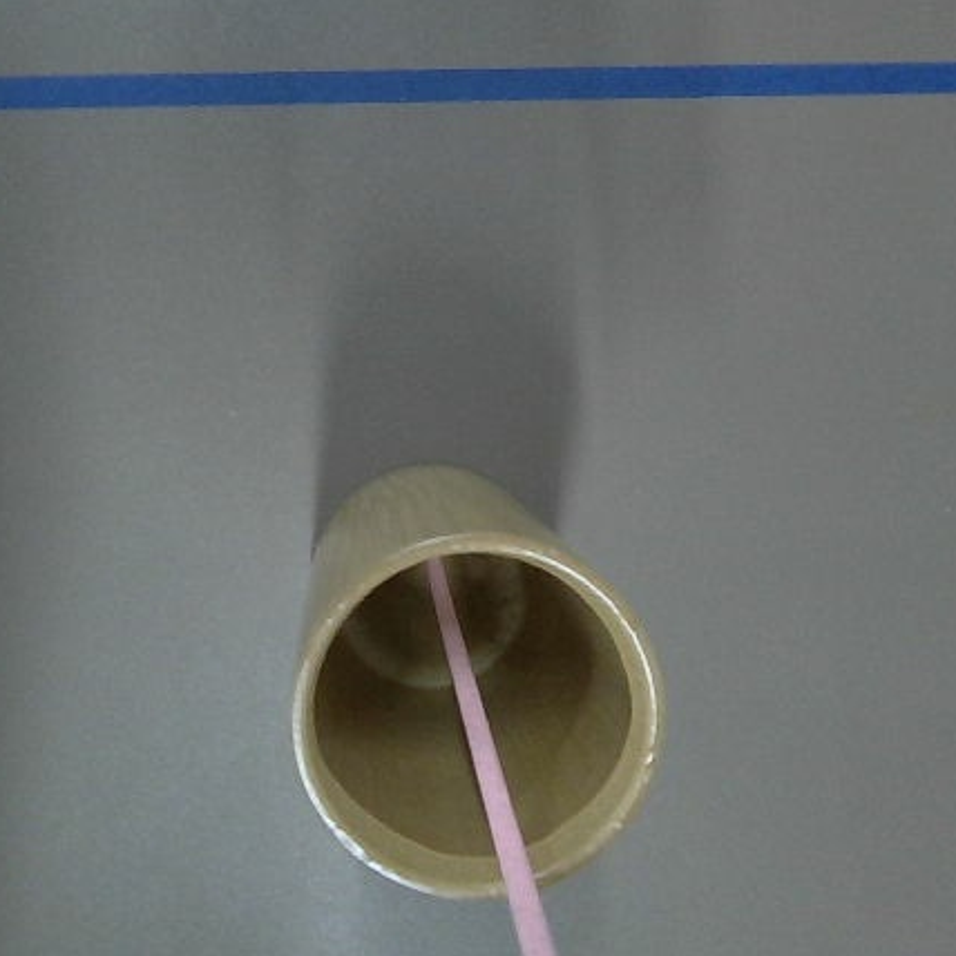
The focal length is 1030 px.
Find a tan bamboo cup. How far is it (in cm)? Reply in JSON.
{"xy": [566, 668], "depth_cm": 28.7}
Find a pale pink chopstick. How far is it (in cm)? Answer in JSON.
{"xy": [530, 925], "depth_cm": 20.9}
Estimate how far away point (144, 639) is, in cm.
34.3
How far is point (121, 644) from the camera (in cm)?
34.3
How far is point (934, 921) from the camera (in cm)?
37.3
